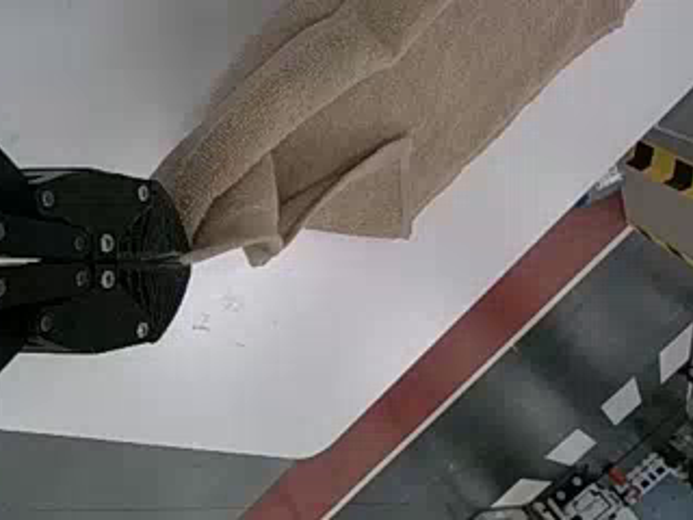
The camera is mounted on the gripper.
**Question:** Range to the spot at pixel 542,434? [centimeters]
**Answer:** 504.3 centimeters

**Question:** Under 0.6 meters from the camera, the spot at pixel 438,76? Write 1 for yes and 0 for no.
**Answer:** 1

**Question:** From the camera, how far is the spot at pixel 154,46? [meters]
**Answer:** 0.249 meters

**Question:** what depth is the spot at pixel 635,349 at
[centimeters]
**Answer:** 491.6 centimeters

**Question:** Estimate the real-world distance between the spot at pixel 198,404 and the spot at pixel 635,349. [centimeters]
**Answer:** 554.9 centimeters

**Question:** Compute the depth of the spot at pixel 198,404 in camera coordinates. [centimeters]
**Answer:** 44.6 centimeters

